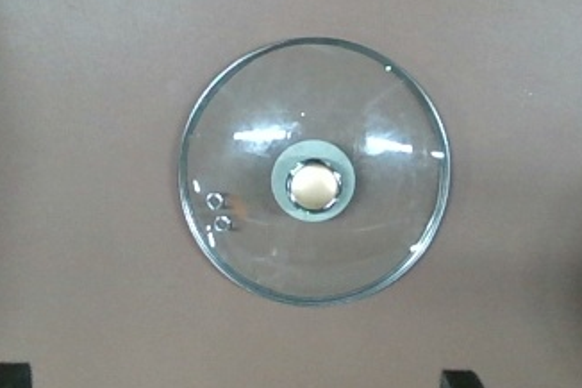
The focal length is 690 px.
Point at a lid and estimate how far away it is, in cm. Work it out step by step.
Location: (316, 147)
Edge pixels: (179, 170), (448, 170)
Apparent span = 448 - 179 = 269 px
Actual span ≈ 24.1 cm
Depth = focal length · actual span / apparent span = 690 · 24.1 / 269 = 61.8 cm
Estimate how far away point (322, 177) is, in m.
0.559
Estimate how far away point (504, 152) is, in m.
0.616
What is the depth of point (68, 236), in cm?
62.8
